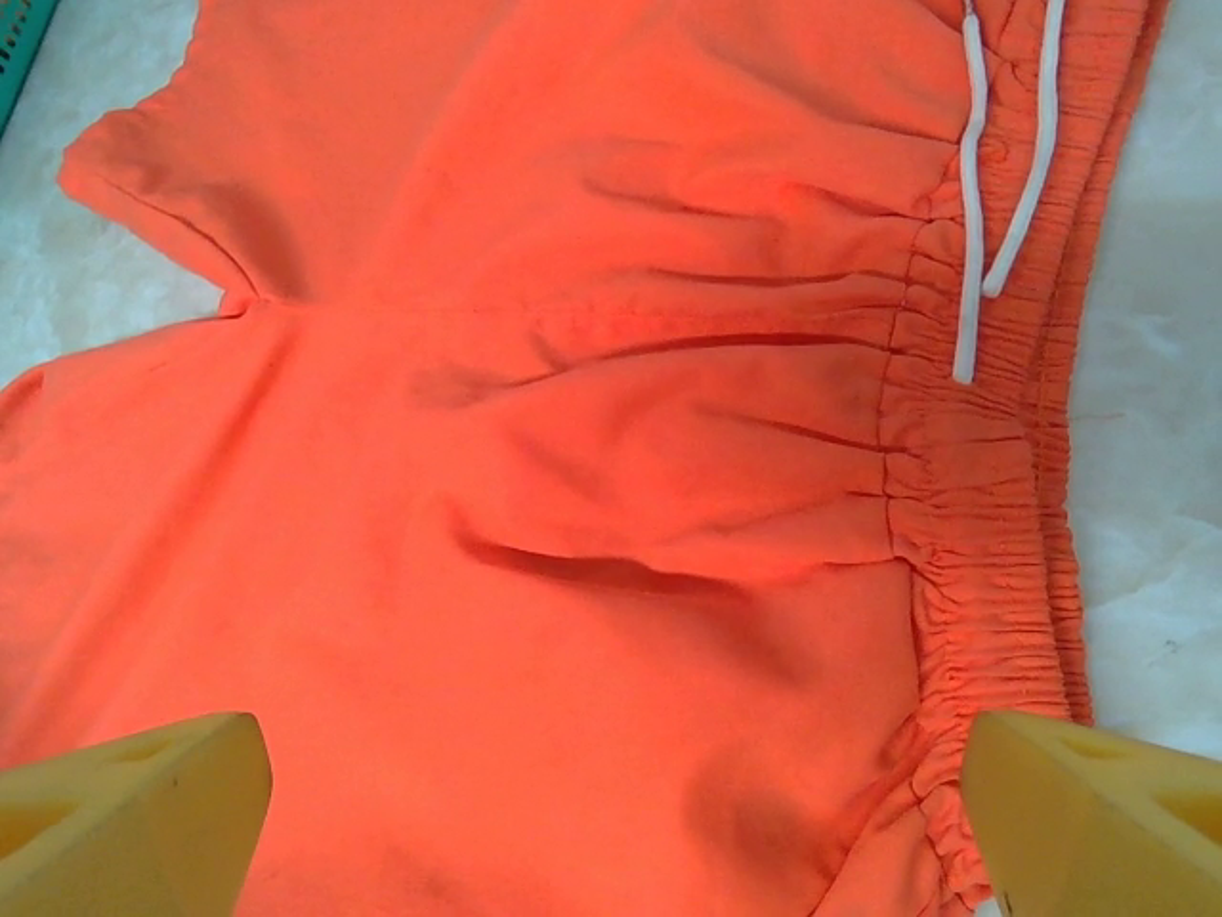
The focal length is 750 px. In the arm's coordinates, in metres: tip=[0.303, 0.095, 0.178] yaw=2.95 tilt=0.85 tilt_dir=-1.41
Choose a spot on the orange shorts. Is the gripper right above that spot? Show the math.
Orange shorts: at (566, 482)
Going straight down, the gripper lands at: (783, 734)
Gap right in the picture ~ -0.073 m
Gap up in the picture ~ 0.087 m
Picture right, in the arm's axes = (cos(yaw), sin(yaw)) = (cos(2.95), sin(2.95)) = (-0.982, 0.190)
Picture up, in the arm's axes = (-sin(yaw), cos(yaw)) = (-0.190, -0.982)
Move = gap right * picture right + gap up * picture up = -0.073 * (-0.982, 0.190) + 0.087 * (-0.190, -0.982) = (0.055, -0.099) m
New position = tip + move = (0.303, 0.095) + (0.055, -0.099) = (0.358, -0.004) m
Distance to move = sqrt(0.055**2 + (-0.099)**2) = 0.113 m
Lined up (within 0.02 m)? 0.113 >= 0.02, so no
